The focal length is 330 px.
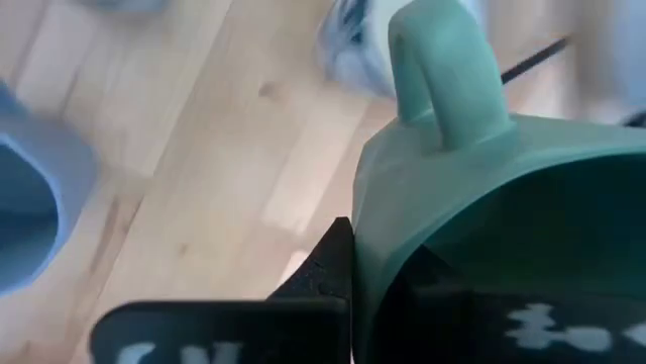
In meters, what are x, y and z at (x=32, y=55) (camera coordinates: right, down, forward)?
(-0.172, -0.076, 0.195)

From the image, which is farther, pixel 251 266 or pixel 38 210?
pixel 251 266

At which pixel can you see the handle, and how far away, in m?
[444, 71], 0.075 m

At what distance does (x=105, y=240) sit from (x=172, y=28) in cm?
15.7

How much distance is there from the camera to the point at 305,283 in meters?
0.07

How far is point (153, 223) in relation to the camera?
0.25 metres

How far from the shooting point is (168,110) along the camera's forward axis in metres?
0.23

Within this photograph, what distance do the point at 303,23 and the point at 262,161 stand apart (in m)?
0.11

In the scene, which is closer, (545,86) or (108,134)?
(108,134)

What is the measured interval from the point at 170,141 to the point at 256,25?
107 mm

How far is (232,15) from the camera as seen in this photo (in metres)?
0.24

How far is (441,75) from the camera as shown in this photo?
0.07 m

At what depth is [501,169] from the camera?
0.06m

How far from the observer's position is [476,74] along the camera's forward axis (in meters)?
0.07

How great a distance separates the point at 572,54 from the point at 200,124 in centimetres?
41.1

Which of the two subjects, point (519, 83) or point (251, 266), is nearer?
point (251, 266)

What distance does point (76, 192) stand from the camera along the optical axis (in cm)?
18.1

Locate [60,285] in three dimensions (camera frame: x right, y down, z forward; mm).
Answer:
(-186, 74, 233)
